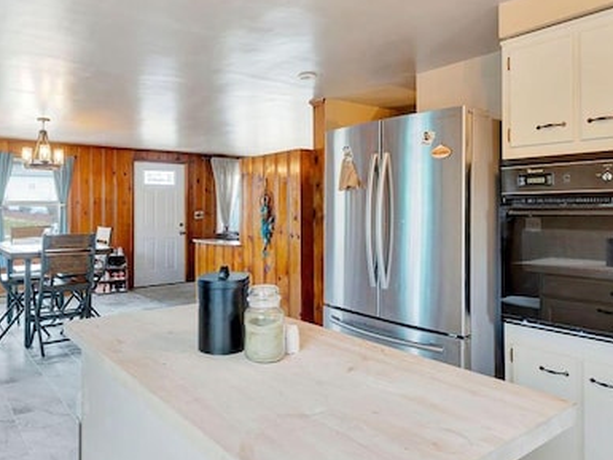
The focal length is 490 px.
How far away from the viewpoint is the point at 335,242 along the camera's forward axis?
128 inches

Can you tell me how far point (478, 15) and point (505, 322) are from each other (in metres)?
1.49

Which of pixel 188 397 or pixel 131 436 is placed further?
pixel 131 436

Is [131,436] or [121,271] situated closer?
[131,436]

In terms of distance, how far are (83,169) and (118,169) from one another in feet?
1.83

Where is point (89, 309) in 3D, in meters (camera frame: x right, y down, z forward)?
(-2.22, 0.82, 4.79)

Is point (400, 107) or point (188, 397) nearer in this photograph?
point (188, 397)

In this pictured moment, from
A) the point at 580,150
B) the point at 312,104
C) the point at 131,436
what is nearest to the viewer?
the point at 131,436

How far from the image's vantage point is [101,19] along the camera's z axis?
2.28m

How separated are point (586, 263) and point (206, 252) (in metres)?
4.36

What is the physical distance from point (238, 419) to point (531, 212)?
6.08ft

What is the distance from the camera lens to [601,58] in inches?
83.7

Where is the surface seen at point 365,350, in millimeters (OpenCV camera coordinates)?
(162, 352, 1491)

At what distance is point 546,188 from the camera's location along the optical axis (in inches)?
90.4

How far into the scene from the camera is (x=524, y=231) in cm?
242

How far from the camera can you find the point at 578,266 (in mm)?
2253

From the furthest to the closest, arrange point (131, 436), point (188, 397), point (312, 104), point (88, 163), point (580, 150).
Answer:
point (88, 163) → point (312, 104) → point (580, 150) → point (131, 436) → point (188, 397)

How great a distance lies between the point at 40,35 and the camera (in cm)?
245

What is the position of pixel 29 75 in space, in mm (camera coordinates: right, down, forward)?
(-1973, -1099, 3195)

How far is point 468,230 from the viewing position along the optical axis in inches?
102

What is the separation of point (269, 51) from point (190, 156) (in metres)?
5.68

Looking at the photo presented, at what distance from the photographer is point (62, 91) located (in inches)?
144

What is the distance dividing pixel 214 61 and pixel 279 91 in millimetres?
908
